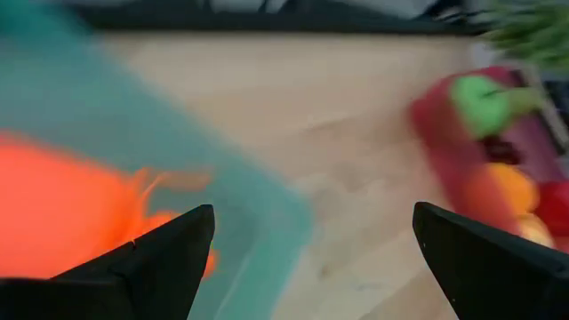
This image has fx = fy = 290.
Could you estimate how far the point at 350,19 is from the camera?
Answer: 362 millimetres
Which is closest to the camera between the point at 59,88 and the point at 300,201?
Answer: the point at 59,88
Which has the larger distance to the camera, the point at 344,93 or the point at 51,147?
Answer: the point at 344,93
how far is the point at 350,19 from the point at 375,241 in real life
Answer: 271 millimetres
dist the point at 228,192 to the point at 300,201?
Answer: 68 millimetres
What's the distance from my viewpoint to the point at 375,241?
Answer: 295 millimetres
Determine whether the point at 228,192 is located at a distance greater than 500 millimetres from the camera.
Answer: no
